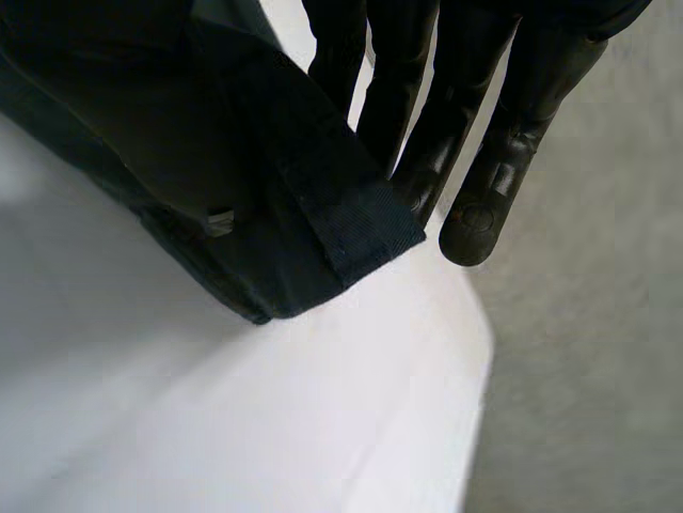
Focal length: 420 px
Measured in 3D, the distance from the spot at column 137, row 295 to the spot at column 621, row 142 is 577 mm.
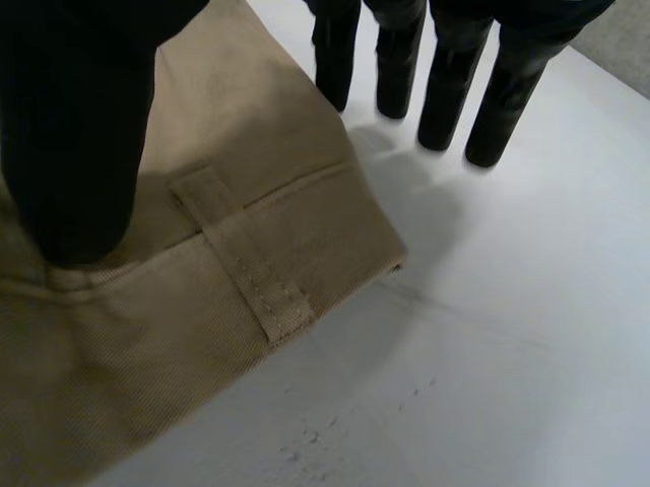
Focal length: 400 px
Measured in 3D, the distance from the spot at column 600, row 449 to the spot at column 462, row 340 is 52 mm.
